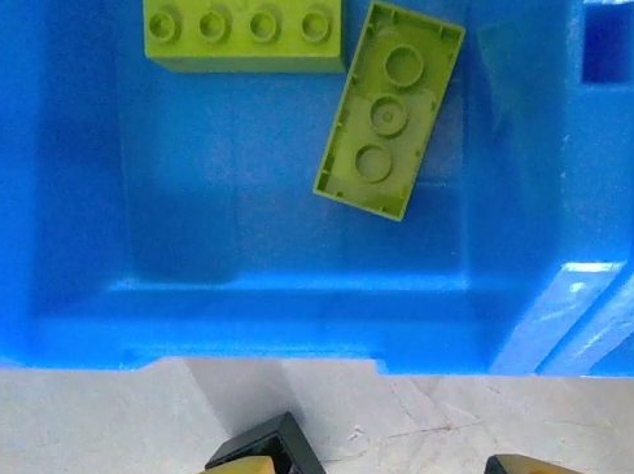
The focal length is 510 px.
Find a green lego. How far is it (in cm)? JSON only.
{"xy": [409, 49], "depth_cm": 16.5}
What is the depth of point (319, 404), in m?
0.20
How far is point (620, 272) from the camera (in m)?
0.08
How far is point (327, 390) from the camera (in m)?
0.20
